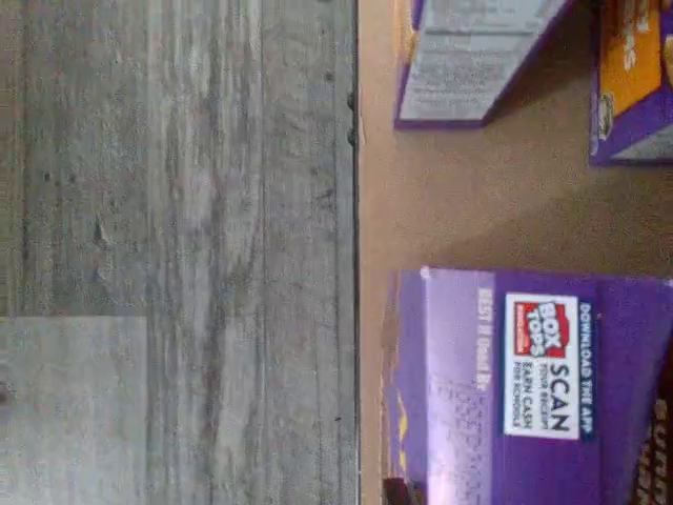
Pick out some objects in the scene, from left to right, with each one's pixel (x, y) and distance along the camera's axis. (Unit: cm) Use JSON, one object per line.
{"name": "purple cardboard box", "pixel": [457, 58], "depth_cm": 23.6}
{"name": "purple cardboard box", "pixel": [632, 119], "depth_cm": 28.4}

